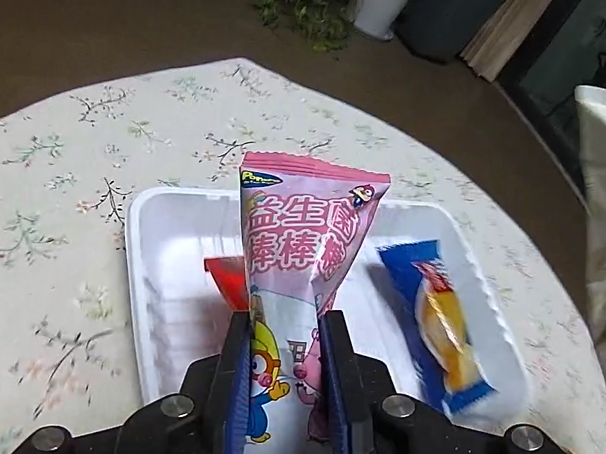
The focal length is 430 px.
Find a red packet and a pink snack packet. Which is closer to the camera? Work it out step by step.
Red packet: pixel (226, 282), depth ≈ 23.2 cm
Pink snack packet: pixel (300, 252), depth ≈ 12.1 cm
Compare the depths: 12.1 < 23.2
Answer: pink snack packet
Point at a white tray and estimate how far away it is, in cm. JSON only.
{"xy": [149, 272], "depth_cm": 25.4}
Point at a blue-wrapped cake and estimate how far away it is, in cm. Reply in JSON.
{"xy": [437, 320], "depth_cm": 29.4}
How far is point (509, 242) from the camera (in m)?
0.47
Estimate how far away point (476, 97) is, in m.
2.09
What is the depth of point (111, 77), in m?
1.08
